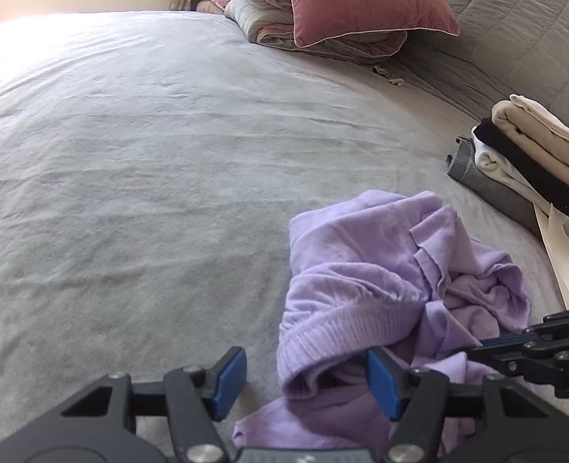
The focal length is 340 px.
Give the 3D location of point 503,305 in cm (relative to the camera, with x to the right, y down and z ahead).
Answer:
(17.8, 5.5, 23.4)

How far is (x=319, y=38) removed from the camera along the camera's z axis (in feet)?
2.410

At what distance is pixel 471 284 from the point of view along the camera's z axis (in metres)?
0.215

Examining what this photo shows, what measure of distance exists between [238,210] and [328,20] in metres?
0.668

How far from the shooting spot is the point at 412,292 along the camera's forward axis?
16.6 centimetres

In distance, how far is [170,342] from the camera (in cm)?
16.1

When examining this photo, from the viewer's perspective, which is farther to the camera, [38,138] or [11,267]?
[38,138]

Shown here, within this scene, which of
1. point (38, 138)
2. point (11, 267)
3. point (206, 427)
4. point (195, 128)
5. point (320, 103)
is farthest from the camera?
point (320, 103)

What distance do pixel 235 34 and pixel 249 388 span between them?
38.87 inches

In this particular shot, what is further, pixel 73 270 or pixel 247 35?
pixel 247 35

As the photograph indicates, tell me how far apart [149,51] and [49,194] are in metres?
0.486

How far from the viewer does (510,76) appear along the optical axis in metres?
0.684

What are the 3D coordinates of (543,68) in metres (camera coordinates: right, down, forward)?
(0.627, -0.436, 0.606)

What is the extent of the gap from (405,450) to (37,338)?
0.171m

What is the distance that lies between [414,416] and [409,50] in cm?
114.7

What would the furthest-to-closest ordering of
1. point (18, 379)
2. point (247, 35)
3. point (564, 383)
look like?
point (247, 35) > point (18, 379) > point (564, 383)

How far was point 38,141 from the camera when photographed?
26.4 centimetres

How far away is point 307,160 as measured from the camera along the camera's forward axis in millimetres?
355

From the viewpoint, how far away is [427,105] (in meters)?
0.733

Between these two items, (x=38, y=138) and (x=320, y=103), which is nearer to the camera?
(x=38, y=138)

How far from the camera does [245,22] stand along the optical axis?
877 millimetres

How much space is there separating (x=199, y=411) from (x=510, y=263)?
285mm

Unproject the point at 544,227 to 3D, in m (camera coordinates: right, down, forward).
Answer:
(0.343, -0.016, 0.363)
